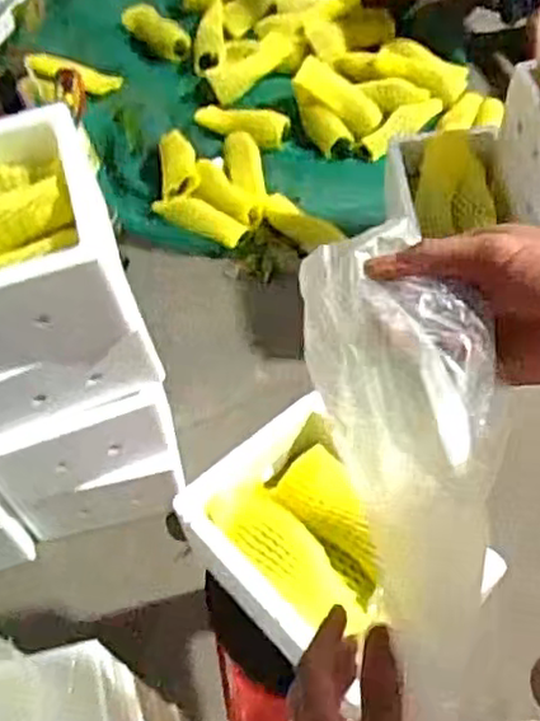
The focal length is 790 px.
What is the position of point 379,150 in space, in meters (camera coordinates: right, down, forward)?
(0.274, -0.513, 2.073)

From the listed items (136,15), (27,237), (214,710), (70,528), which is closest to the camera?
(27,237)

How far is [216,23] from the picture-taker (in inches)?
90.91

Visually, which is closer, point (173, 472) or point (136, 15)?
point (173, 472)

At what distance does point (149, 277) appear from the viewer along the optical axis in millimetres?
1841

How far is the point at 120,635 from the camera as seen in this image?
1.486 m

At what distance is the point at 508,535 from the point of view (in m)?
1.531

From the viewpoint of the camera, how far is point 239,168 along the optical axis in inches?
78.67

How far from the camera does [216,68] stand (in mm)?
2235

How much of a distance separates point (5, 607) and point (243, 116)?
4.298ft

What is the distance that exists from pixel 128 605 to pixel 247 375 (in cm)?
57.7

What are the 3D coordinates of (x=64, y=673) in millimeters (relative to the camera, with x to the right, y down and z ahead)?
(-205, 309, 748)

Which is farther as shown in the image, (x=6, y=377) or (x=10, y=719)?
(x=6, y=377)

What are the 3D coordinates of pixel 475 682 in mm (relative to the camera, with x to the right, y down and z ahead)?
(413, 640, 1493)

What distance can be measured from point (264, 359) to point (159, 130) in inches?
29.88

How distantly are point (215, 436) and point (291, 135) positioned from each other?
0.831 metres

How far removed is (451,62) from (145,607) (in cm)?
158.8

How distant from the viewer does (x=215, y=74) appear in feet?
7.339

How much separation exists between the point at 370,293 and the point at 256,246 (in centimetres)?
149.6

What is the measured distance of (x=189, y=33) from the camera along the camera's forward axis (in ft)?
7.641

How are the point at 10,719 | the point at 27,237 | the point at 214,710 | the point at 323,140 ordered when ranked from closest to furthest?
the point at 10,719 → the point at 27,237 → the point at 214,710 → the point at 323,140

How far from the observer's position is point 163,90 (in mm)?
2220

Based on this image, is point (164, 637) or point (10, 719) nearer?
point (10, 719)
